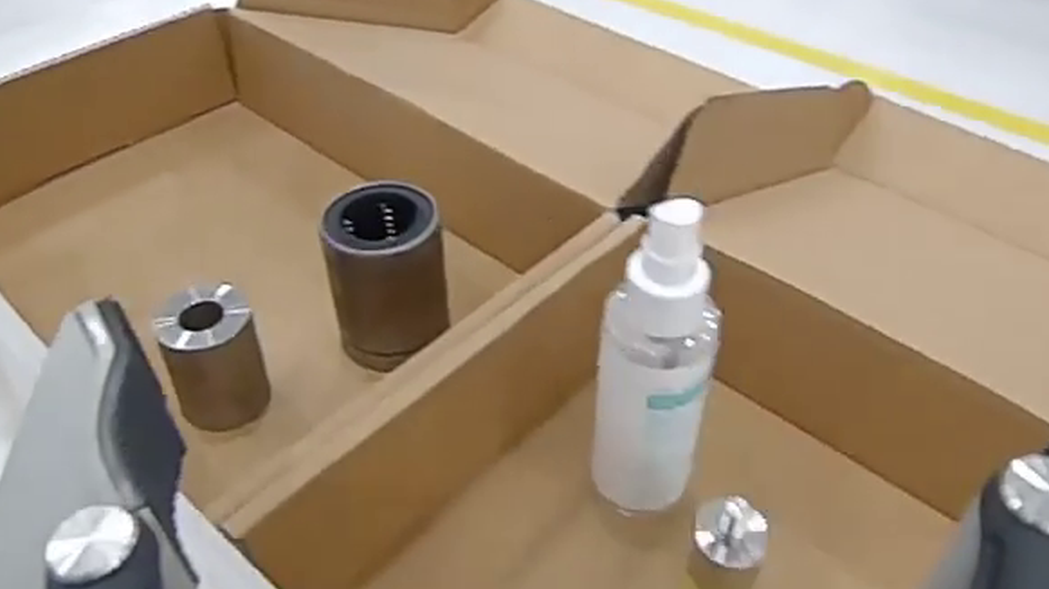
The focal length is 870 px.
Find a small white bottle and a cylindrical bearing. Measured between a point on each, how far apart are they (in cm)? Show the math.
Small white bottle: pixel (658, 341), depth ≈ 29.1 cm
Cylindrical bearing: pixel (386, 242), depth ≈ 36.2 cm
Offset in the image plane ≈ 11.4 cm
Depth offset = 36.2 − 29.1 = 7.1 cm
Distance = √(offset in the image plane² + depth offset²) = √(11.4² + 7.1²) = 13.4 cm
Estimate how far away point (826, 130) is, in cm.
52.4
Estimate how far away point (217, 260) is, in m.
0.45
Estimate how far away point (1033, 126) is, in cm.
185.5
